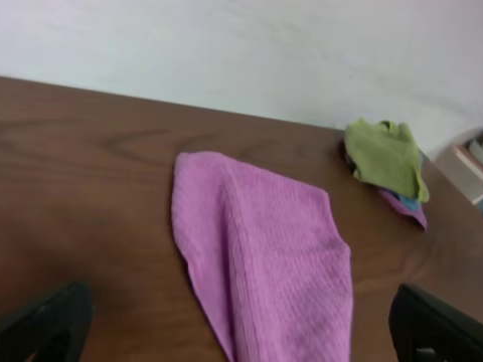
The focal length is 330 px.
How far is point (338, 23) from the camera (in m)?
0.561
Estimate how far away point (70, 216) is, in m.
0.294
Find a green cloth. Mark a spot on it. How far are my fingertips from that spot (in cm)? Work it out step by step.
Where the fingertips would meet: at (236, 296), depth ≈ 9.5 cm
Green cloth: at (382, 150), depth ≈ 59.6 cm
Forward = object depth - fingertip depth = 59.6 - 9.5 = 50.1 cm
Right of the fingertips ≈ 26.3 cm
Down from the fingertips ≈ -9.0 cm
Total distance = sqrt(forward^2 + right^2 + down^2) = sqrt(50.1^2 + 26.3^2 + (-9.0)^2) = 57.3 cm
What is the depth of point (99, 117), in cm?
40.3
